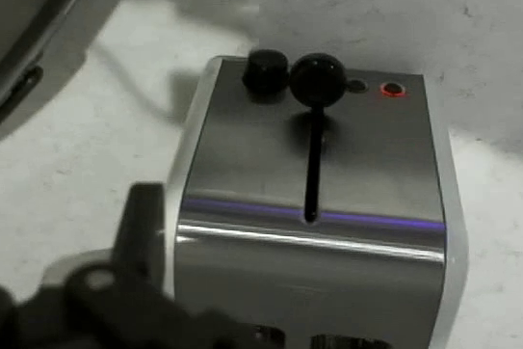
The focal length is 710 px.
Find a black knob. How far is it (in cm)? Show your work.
Location: (317, 73)
Endpoints: (289, 80), (346, 80)
Apparent size = 346 - 289 = 57 px
True size: about 3.2 cm
Distance = focal length * true size / apparent size = 710 * 3.2 / 57 = 39.9 cm
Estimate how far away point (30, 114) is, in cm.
54.3
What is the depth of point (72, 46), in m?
0.50
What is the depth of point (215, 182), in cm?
36.2
